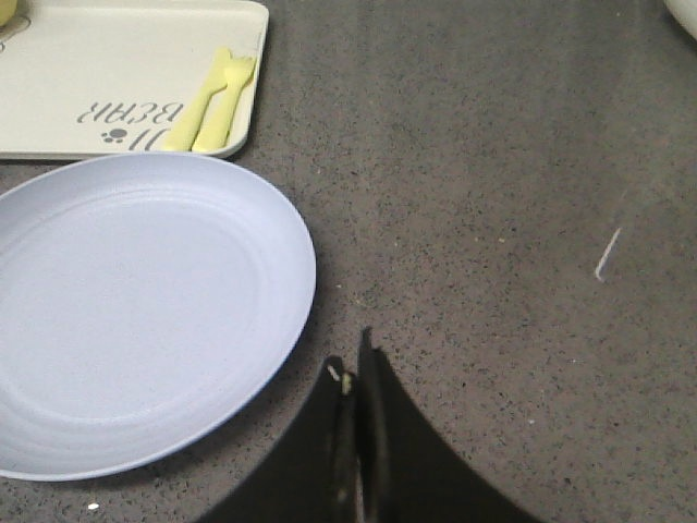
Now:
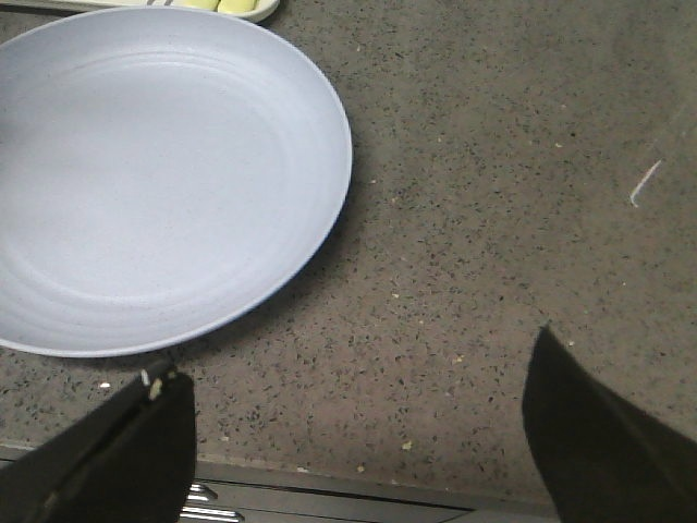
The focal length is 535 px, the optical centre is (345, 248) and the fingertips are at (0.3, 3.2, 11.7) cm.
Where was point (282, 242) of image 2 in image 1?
[257, 351]
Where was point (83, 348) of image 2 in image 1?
[72, 471]
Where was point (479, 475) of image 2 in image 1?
out of view
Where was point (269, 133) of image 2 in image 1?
[241, 251]
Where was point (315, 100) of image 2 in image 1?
[280, 219]
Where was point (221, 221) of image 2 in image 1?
[200, 337]
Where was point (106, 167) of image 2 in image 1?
[93, 297]
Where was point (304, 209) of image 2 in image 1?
[275, 317]
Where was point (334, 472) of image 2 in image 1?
out of view
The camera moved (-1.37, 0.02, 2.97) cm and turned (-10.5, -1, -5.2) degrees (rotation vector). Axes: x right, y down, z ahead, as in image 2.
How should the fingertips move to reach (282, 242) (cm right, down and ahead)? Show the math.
In image 1: (257, 351)
Lens distortion: small
Without the rotation = (257, 351) rotated by (10.5, 1, 5.2) degrees = (264, 244)
Shift in x = 264 - 282 = -18 px
Pixels from centre = 264 - 345 = -81 px
Depth = (focal length * move right - pixels from centre * move ahead) / shift = (535 * (-1.37) - (-81) * 2.97) / (-18) = (-732.95 - (-240.57)) / (-18) = -492.38 / (-18) = 27.4 cm
Right of the camera = (x - centre x) * depth / focal length = (282 - 345) * 27.4 / 535 = -3.2 cm
Down from the camera = (y - centre y) * depth / focal length = (242 - 248) * 27.4 / 535 = -0.3 cm
From the fingertips = (right, down, depth) - fingertips = (-3.2, -0.3, 27.4) - (0.3, 3.2, 11.7) = (-3.5, -3.5, 15.7) cm
Would the fingertips close on that exact spot? no
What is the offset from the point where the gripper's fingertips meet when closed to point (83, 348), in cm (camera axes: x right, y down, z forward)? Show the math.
In image 1: (72, 471)
Lens distortion: small, but the point shifts too little to triangulate reliably
Depth by eye ≈ 22.4 cm
Right of the camera ≈ -10.8 cm
Down from the camera ≈ 4.1 cm
From the fingertips = (right, down, depth) - fingertips = (-10.8, 4.1, 22.4) - (0.3, 3.2, 11.7) = (-11.1, 0.9, 10.7) cm
Would the fingertips close on that exact spot? no
